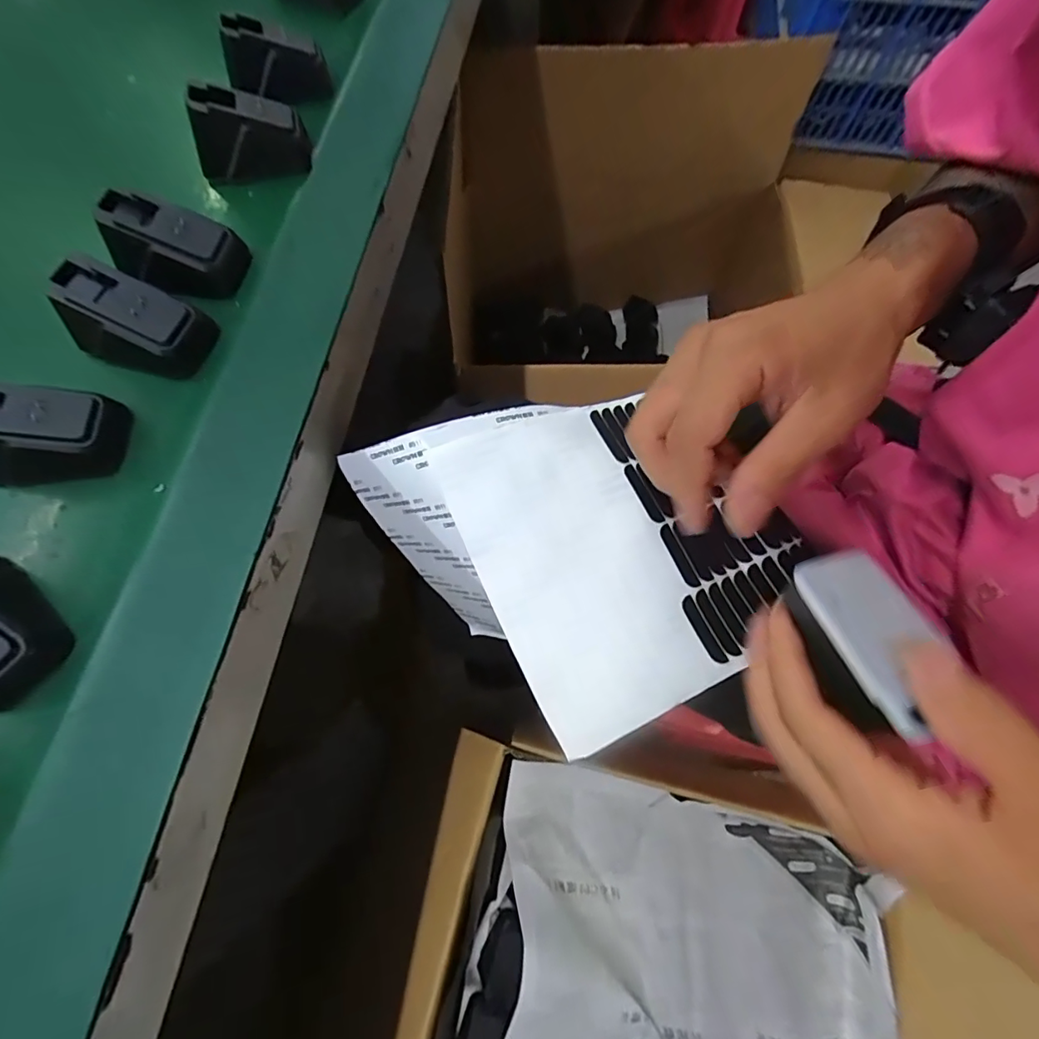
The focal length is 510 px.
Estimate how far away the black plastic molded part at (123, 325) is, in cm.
27.4
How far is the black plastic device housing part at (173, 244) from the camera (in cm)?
29.2
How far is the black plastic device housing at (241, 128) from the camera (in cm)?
33.4
